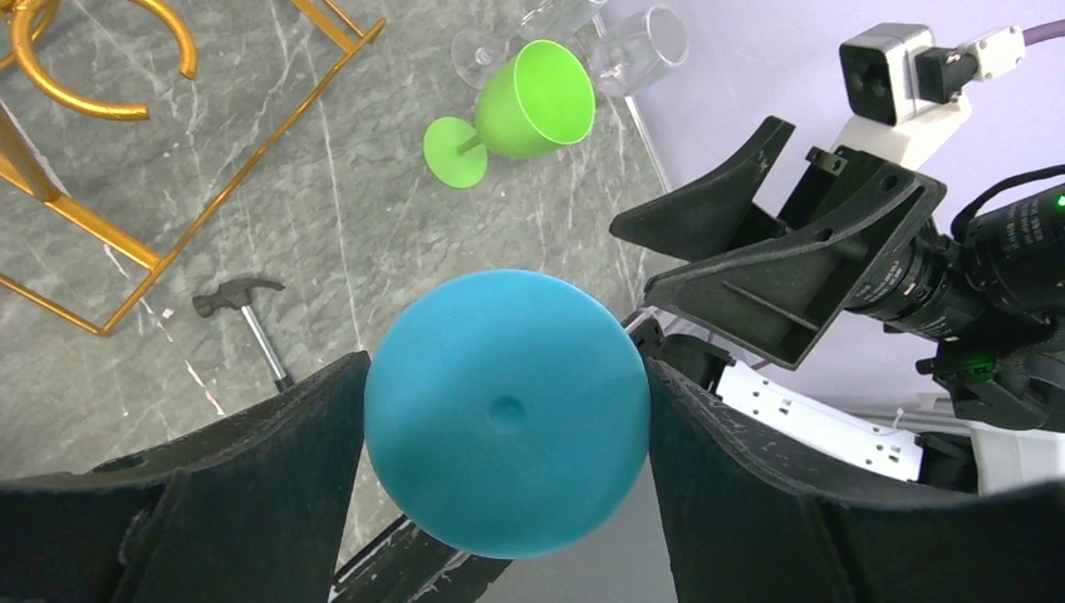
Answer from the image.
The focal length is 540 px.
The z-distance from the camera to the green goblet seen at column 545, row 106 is 48.9 cm.
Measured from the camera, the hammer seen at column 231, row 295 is 41.9 cm away.
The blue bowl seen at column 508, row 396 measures 7.1 cm across.
